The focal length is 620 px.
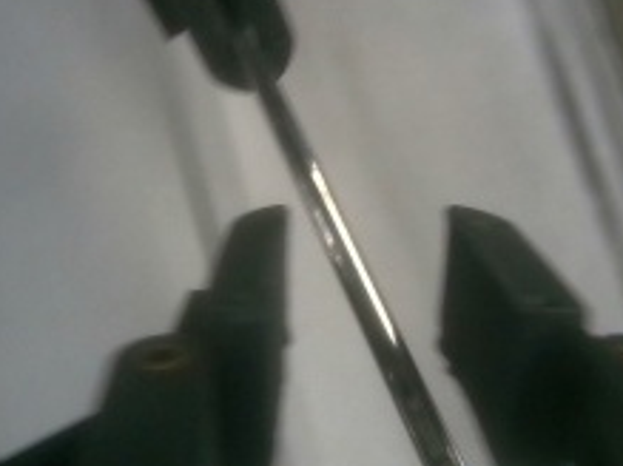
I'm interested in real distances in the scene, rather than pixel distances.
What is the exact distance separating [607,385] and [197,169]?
0.482 feet

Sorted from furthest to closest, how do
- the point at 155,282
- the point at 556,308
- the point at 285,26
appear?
the point at 155,282
the point at 285,26
the point at 556,308

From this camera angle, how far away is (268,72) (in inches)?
5.58

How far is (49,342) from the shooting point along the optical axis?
181 millimetres

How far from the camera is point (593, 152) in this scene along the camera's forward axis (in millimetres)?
206

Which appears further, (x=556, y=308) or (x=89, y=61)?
(x=89, y=61)

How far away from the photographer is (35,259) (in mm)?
183

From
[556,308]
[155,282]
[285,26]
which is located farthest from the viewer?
[155,282]

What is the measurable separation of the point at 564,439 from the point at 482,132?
0.14 meters

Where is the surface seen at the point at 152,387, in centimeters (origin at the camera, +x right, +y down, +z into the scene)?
(-1.6, 1.6, 6.4)

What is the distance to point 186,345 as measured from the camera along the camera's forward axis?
0.07m

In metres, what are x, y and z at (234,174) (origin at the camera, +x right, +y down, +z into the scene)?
(-0.024, -0.018, 0.192)

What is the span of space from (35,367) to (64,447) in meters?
0.13

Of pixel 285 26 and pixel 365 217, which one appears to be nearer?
pixel 285 26

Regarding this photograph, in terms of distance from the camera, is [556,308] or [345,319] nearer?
[556,308]

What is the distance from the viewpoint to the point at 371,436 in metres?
0.19

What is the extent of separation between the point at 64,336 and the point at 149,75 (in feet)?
0.27

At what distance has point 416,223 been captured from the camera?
0.647 ft

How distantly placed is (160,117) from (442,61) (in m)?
0.09

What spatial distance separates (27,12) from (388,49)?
0.12 meters

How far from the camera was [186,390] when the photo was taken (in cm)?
6.3

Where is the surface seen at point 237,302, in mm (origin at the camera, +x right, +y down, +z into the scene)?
(-9, 8, 75)

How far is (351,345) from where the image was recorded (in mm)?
191
